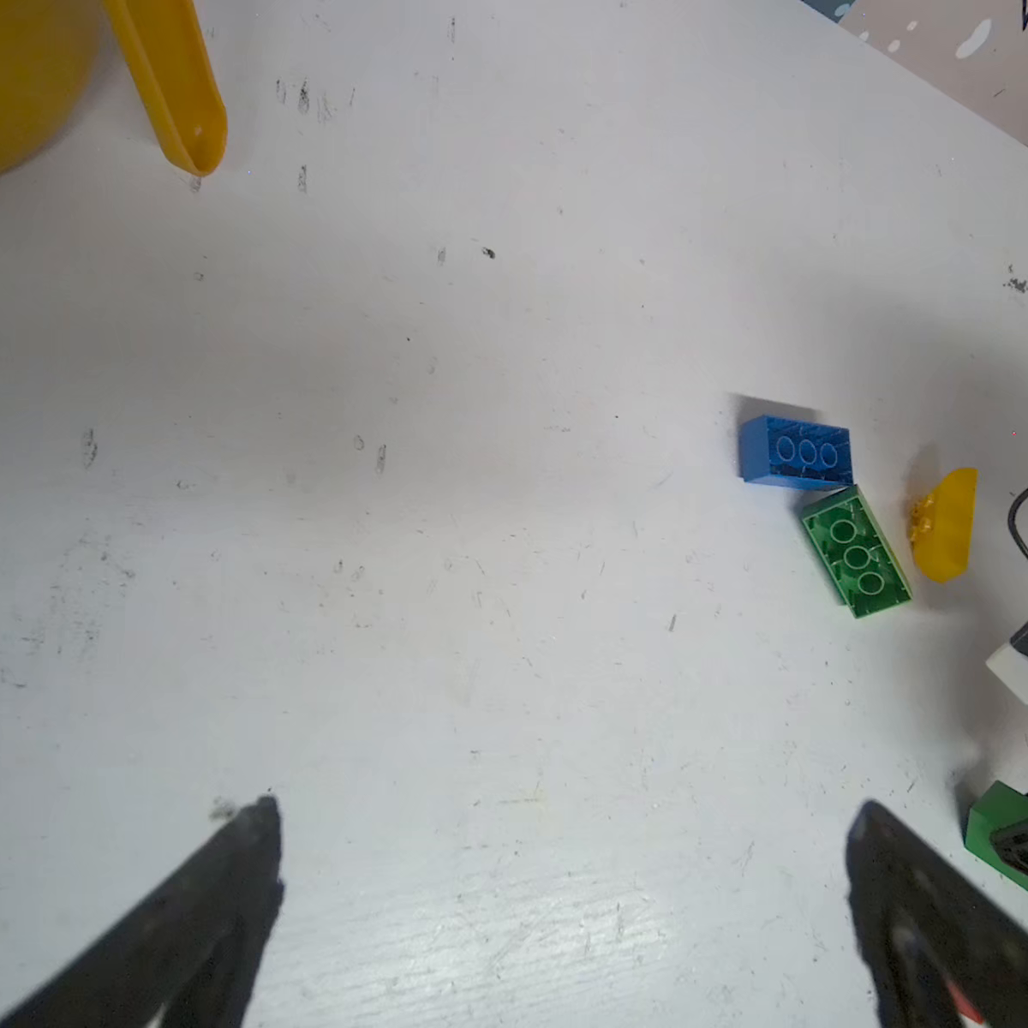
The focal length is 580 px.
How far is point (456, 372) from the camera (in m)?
0.26
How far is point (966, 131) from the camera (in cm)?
48.3
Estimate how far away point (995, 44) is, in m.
0.47
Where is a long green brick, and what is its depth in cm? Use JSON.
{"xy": [840, 522], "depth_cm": 32.5}
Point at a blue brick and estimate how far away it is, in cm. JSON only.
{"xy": [795, 455], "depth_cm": 31.3}
